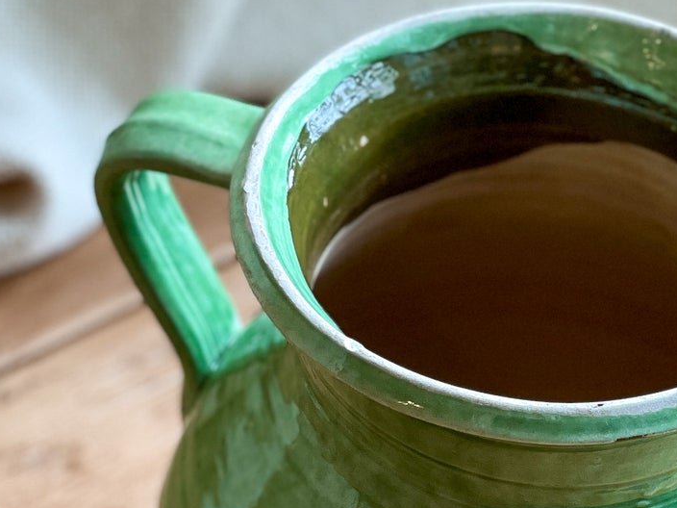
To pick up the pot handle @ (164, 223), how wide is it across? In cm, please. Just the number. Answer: 2.8
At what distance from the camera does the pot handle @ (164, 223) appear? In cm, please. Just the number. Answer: 59.2
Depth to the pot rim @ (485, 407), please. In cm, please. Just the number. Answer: 49.4
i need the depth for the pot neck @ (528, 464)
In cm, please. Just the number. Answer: 51.0
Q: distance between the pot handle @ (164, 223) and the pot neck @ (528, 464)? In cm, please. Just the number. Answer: 12.4
